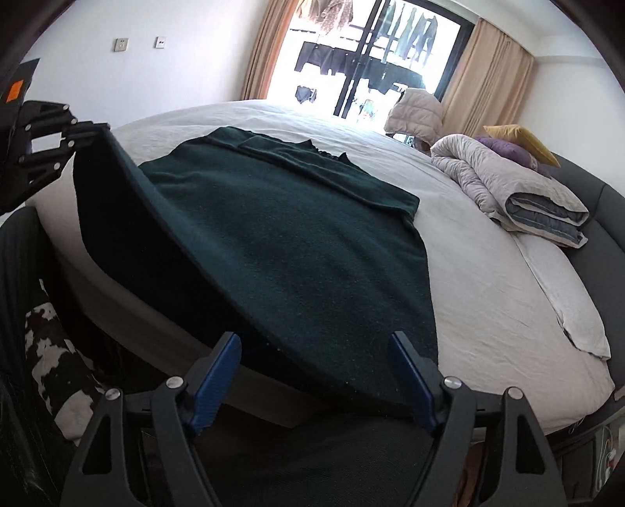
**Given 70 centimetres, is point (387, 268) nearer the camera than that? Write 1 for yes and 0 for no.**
1

